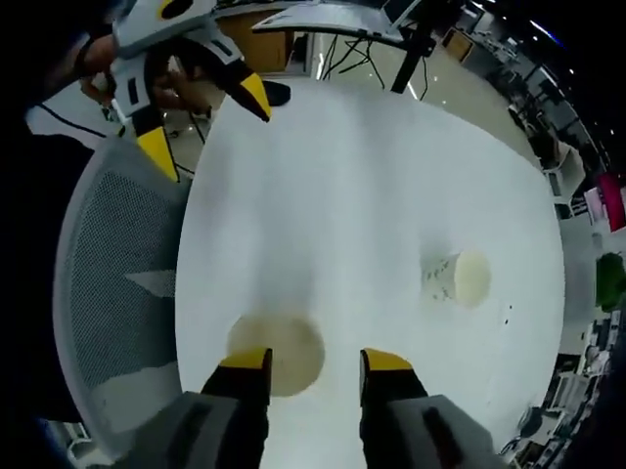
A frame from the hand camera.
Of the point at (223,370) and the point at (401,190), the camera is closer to the point at (223,370).
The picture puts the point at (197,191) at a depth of 26 cm.
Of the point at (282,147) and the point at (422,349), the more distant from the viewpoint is the point at (282,147).
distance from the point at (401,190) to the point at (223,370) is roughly 31 cm
